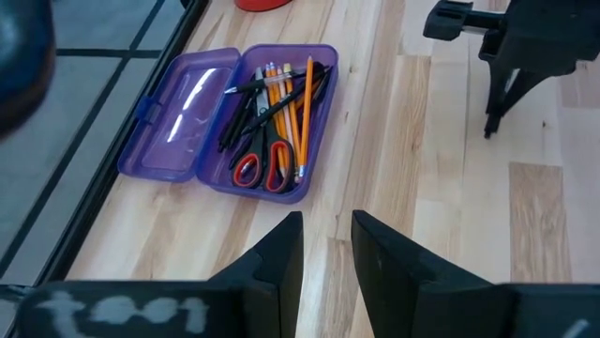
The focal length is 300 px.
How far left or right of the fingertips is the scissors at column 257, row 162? Left 2.5 inches
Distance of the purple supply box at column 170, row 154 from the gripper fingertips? 14.6 inches
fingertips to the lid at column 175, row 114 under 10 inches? No
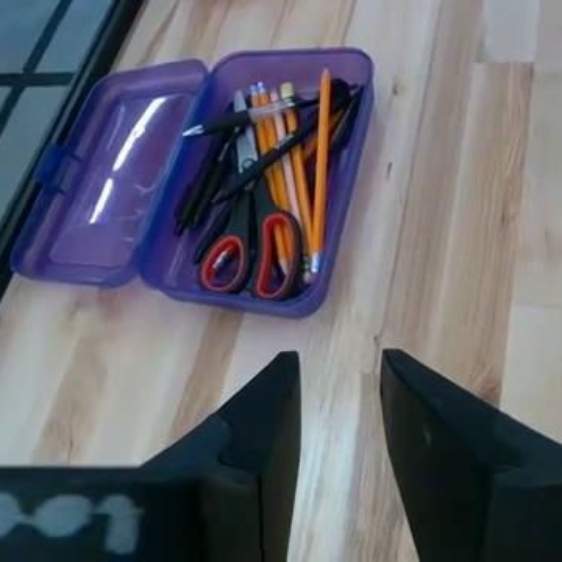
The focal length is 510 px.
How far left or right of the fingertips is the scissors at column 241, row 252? Left 2.0 inches
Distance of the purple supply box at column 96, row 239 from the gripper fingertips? 14.4 inches
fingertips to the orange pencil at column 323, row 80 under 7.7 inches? No
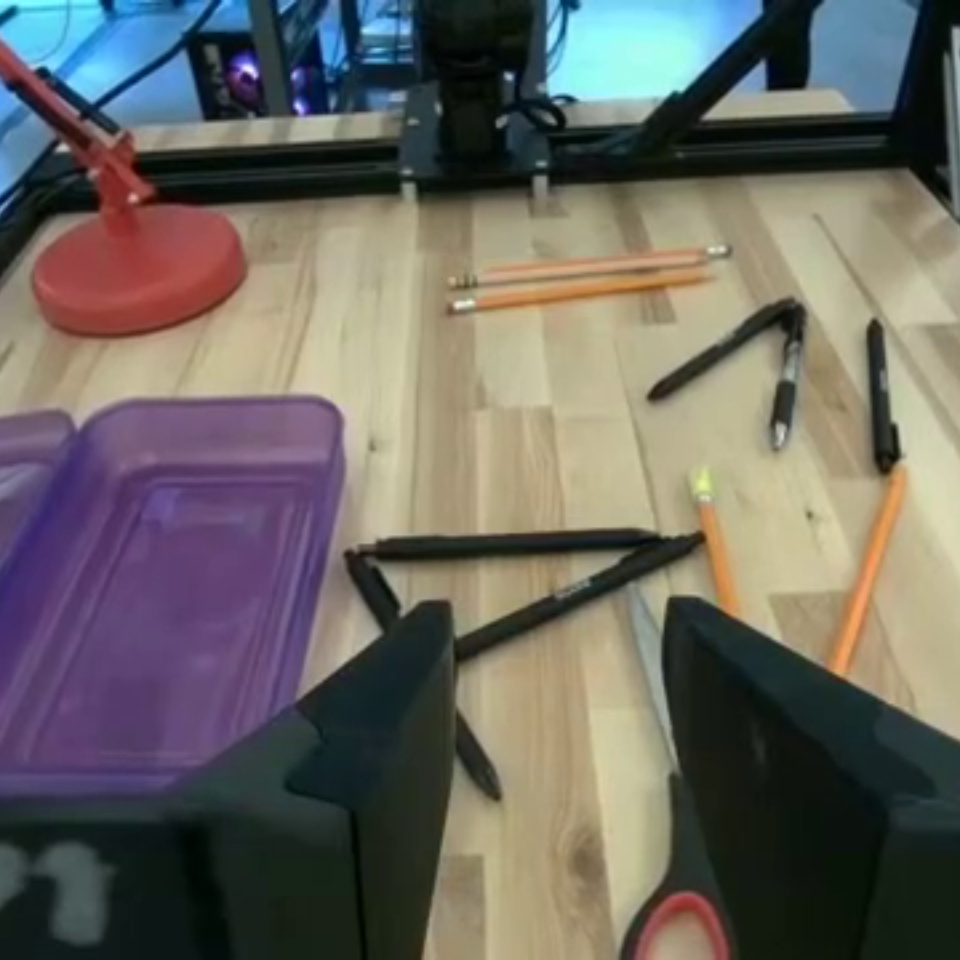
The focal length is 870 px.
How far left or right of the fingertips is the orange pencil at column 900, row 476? Right 7.9 inches
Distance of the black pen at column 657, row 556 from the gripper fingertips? 12.0 inches
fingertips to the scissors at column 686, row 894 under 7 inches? No
